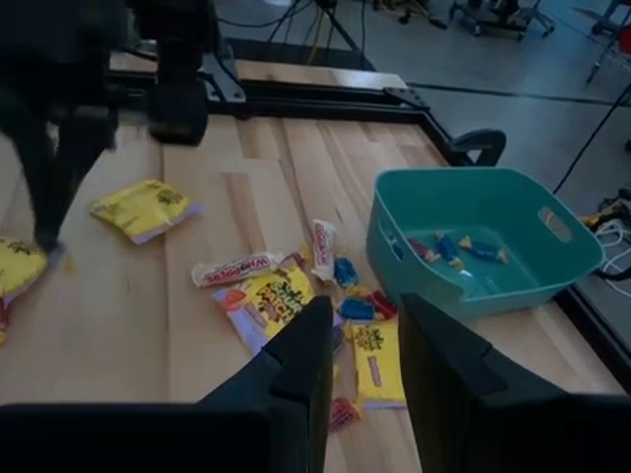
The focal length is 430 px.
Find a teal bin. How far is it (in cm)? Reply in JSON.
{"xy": [484, 204], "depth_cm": 48.9}
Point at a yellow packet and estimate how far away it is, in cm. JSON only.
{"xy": [145, 208], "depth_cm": 40.6}
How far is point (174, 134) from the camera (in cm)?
30.2
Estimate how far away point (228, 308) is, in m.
0.34
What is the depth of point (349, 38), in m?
3.01
